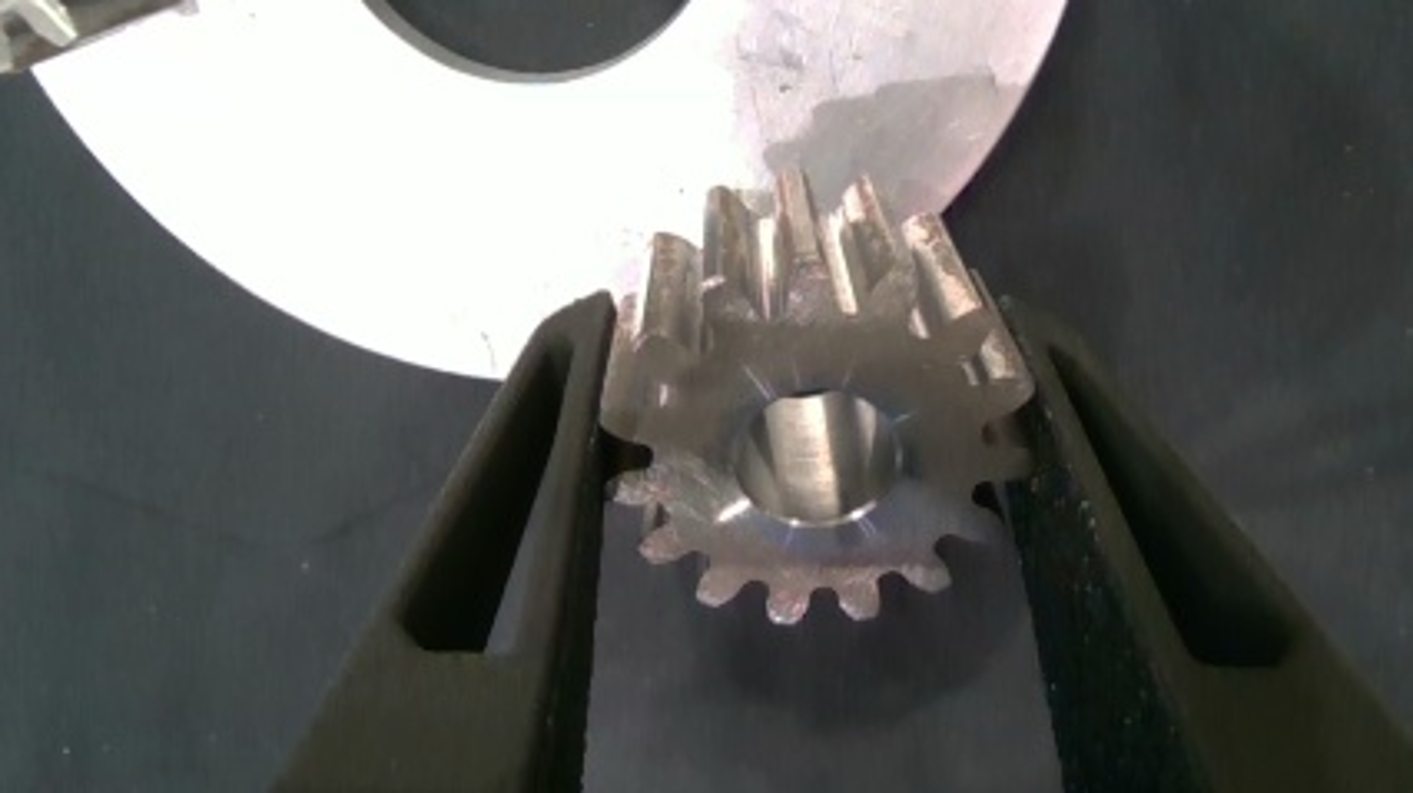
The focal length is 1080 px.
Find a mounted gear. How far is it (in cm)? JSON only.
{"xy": [817, 373], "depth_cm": 10.0}
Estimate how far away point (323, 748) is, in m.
0.07
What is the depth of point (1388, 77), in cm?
14.4
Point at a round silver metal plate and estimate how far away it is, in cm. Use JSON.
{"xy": [847, 54], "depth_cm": 13.8}
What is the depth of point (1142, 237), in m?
0.15
